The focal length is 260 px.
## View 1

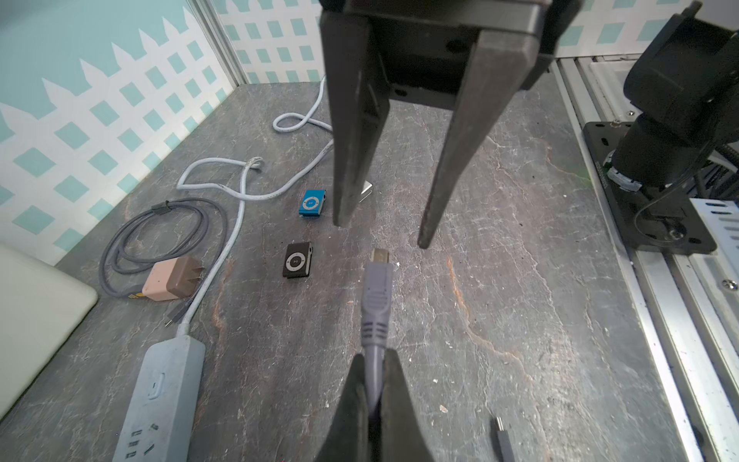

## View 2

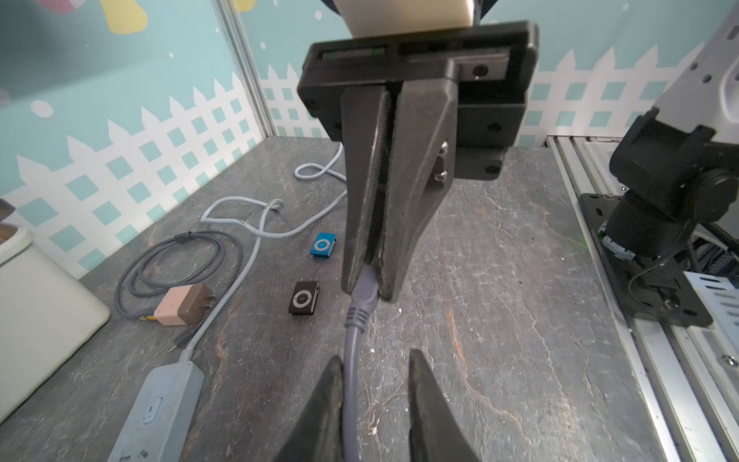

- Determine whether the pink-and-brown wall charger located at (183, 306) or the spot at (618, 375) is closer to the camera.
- The spot at (618, 375)
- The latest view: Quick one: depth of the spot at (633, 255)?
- About 303 mm
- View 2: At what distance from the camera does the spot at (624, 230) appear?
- About 300 mm
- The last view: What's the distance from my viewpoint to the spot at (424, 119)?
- About 95 mm
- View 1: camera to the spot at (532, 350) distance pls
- About 224 mm
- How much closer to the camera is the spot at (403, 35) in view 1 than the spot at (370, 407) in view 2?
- 134 mm
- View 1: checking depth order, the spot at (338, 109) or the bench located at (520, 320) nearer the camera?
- The spot at (338, 109)
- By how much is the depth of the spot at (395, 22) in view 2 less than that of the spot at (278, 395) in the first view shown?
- 129 mm
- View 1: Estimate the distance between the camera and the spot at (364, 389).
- About 75 mm
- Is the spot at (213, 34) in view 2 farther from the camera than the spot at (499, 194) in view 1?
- Yep
